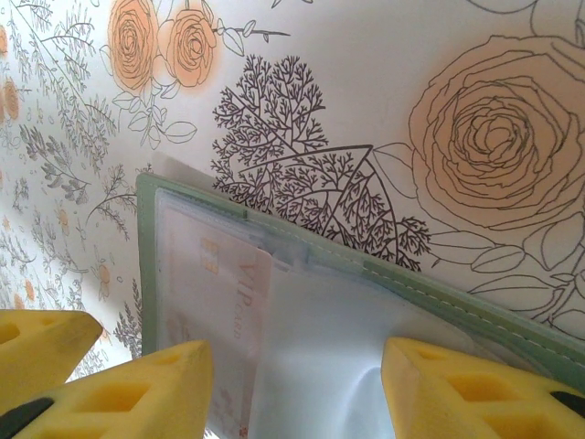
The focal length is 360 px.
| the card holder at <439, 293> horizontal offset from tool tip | Right: 0.03 metres. |
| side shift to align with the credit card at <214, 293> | Left: 0.03 metres. |
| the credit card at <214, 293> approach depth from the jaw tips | 0.04 metres. |
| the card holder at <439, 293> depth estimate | 0.09 metres. |
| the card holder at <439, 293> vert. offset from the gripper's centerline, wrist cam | Up: 0.02 metres. |
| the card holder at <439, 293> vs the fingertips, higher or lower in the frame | Higher. |
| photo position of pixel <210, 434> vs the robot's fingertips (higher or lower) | Lower. |
